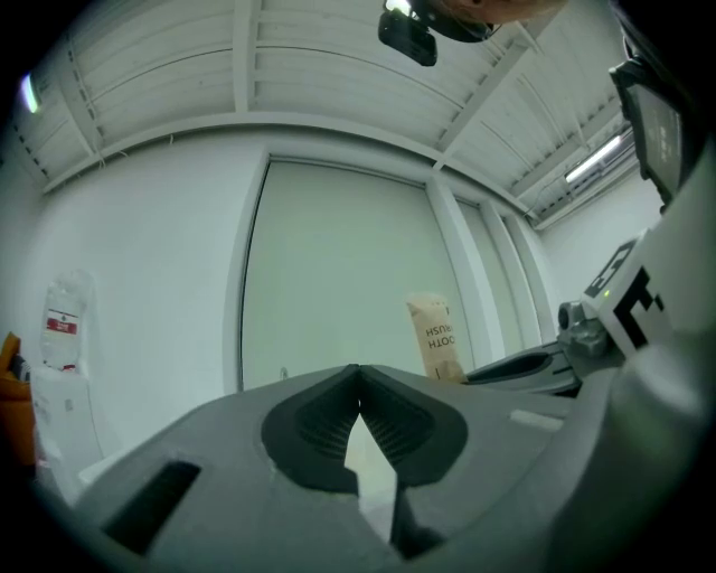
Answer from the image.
At what distance from the camera does point (351, 194) appear? No need to be exact.

Roughly 128 centimeters.

i need the depth for point (339, 177)
No need to be exact.

It's 131 centimeters away.

Say the depth of point (493, 325). No need to be exact.

About 112 centimeters.

Find the depth of point (496, 296). No need to be exact.

I'd say 152 centimeters.

Say the depth of point (502, 331). No need to be exact.

139 centimeters.

